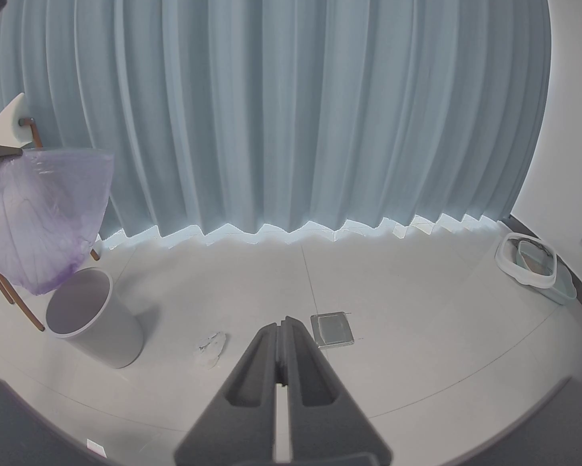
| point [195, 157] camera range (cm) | 69.6 |
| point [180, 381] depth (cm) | 44.5 |
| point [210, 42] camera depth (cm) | 50.9 |
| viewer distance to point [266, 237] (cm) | 94.6 |
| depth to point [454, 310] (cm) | 61.1 |
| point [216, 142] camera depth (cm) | 73.2 |
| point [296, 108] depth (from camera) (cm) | 62.5 |
